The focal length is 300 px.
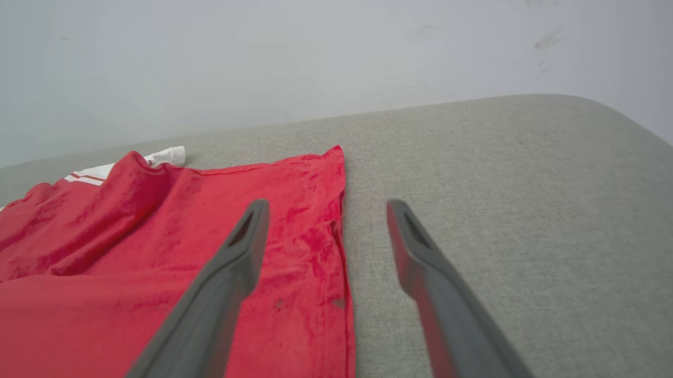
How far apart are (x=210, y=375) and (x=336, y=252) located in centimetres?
14.5

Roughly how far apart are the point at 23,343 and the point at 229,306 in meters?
0.228

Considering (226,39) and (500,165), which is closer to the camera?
(500,165)

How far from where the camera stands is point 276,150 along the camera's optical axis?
349 millimetres

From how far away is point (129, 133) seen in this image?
2.044 ft

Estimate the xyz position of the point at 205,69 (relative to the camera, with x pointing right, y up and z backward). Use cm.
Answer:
(-24.6, 22.4, -54.3)

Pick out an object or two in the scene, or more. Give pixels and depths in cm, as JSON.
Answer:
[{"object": "hem", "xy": [350, 348], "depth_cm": 16.2}]

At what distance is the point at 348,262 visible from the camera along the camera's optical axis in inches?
8.24

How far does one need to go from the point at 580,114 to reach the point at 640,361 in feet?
0.965

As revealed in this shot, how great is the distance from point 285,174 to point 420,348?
0.632 ft

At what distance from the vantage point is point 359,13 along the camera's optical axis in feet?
1.605

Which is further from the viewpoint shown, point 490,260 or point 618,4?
point 618,4

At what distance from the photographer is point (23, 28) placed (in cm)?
50.0

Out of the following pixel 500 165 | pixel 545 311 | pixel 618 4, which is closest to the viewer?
pixel 545 311

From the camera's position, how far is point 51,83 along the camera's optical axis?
560 millimetres

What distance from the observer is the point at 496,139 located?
313 mm

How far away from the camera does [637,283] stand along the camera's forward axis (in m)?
0.178

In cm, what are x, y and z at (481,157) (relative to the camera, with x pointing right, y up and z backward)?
(14.0, 3.1, -28.8)
